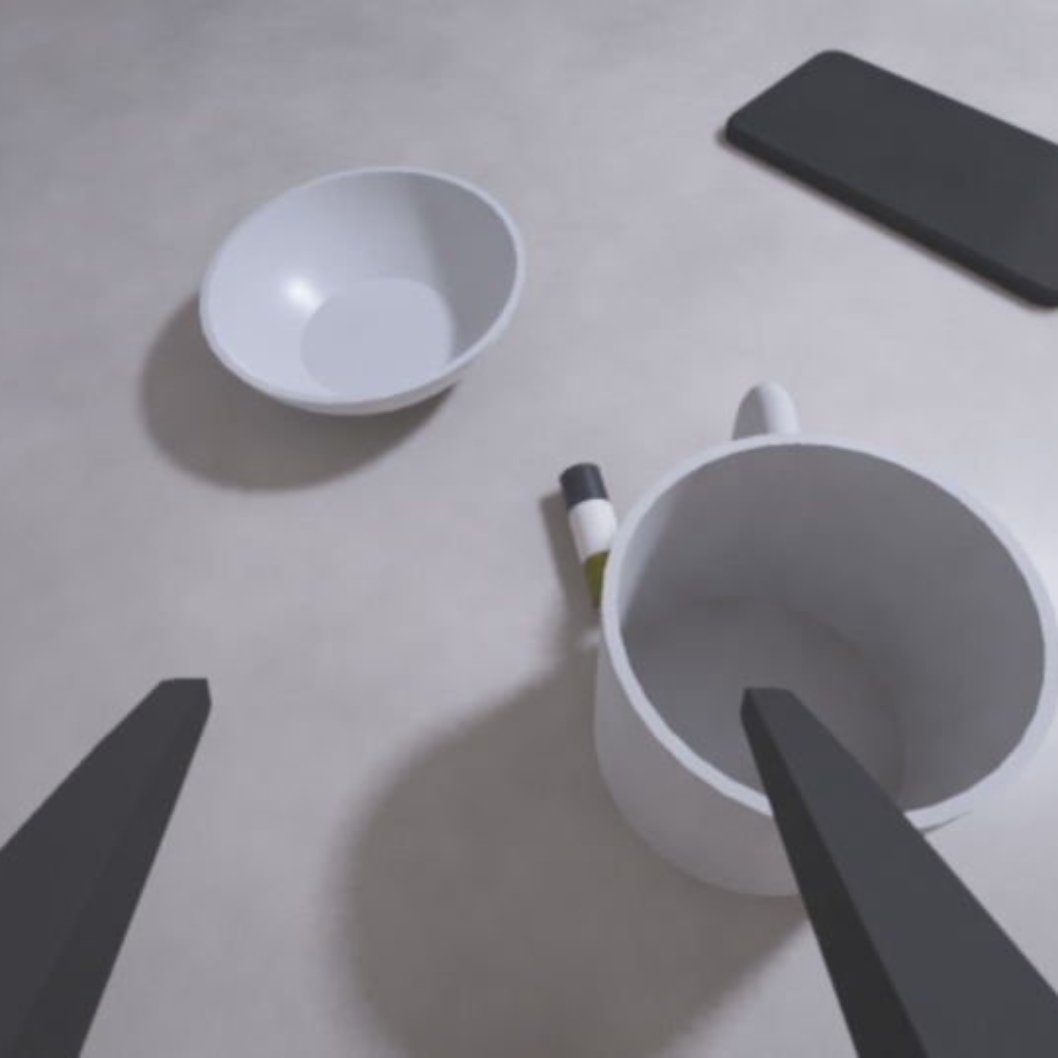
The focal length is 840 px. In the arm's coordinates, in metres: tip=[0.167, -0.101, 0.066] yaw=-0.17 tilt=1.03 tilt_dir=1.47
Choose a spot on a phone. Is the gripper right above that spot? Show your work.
Phone: pixel (949, 177)
Spot straight below the gripper: (529, 874)
Offset right in the picture ≈ 0.173 m
Offset up in the picture ≈ 0.260 m
Picture right, in the arm's axes = (cos(yaw), sin(yaw)) = (cos(-0.17), sin(-0.17)) = (0.986, -0.169)
Picture up, in the arm's axes = (-sin(yaw), cos(yaw)) = (0.169, 0.986)
Move = offset right * picture right + offset up * picture up = 0.173 * (0.986, -0.169) + 0.260 * (0.169, 0.986) = (0.215, 0.227) m
Goal = tip + move = (0.167, -0.101) + (0.215, 0.227) = (0.382, 0.126) m
Length of the move = sqrt(0.215^2 + 0.227^2) = 0.313 m
Lined up (within 0.02 m)? 0.313 >= 0.02, so no
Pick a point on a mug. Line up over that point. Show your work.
Mug: pixel (823, 620)
Spot straight below the gripper: (529, 874)
Offset right in the picture ≈ 0.089 m
Offset up in the picture ≈ 0.070 m
Picture right, in the arm's axes = (cos(yaw), sin(yaw)) = (cos(-0.17), sin(-0.17)) = (0.986, -0.169)
Picture up, in the arm's axes = (-sin(yaw), cos(yaw)) = (0.169, 0.986)
Move = offset right * picture right + offset up * picture up = 0.089 * (0.986, -0.169) + 0.070 * (0.169, 0.986) = (0.100, 0.054) m
Goal = tip + move = (0.167, -0.101) + (0.100, 0.054) = (0.267, -0.047) m
Length of the move = sqrt(0.100^2 + 0.054^2) = 0.114 m
Lined up before the move (within 0.02 m)? 0.114 >= 0.02, so no
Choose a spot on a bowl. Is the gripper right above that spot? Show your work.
Bowl: pixel (363, 288)
Spot straight below the gripper: (529, 874)
Offset right in the picture ≈ -0.064 m
Offset up in the picture ≈ 0.222 m
Picture right, in the arm's axes = (cos(yaw), sin(yaw)) = (cos(-0.17), sin(-0.17)) = (0.986, -0.169)
Picture up, in the arm's axes = (-sin(yaw), cos(yaw)) = (0.169, 0.986)
Move = offset right * picture right + offset up * picture up = -0.064 * (0.986, -0.169) + 0.222 * (0.169, 0.986) = (-0.026, 0.230) m
Goal = tip + move = (0.167, -0.101) + (-0.026, 0.230) = (0.141, 0.129) m
Length of the move = sqrt((-0.026)^2 + 0.230^2) = 0.231 m
Lined up (within 0.02 m)? 0.231 >= 0.02, so no
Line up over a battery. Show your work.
Battery: pixel (590, 524)
Spot straight below the gripper: (529, 874)
Offset right in the picture ≈ 0.022 m
Offset up in the picture ≈ 0.101 m
Picture right, in the arm's axes = (cos(yaw), sin(yaw)) = (cos(-0.17), sin(-0.17)) = (0.986, -0.169)
Picture up, in the arm's axes = (-sin(yaw), cos(yaw)) = (0.169, 0.986)
Move = offset right * picture right + offset up * picture up = 0.022 * (0.986, -0.169) + 0.101 * (0.169, 0.986) = (0.039, 0.096) m
Goal = tip + move = (0.167, -0.101) + (0.039, 0.096) = (0.206, -0.005) m
Length of the move = sqrt(0.039^2 + 0.096^2) = 0.104 m
Lined up before the move (within 0.02 m)? 0.104 >= 0.02, so no
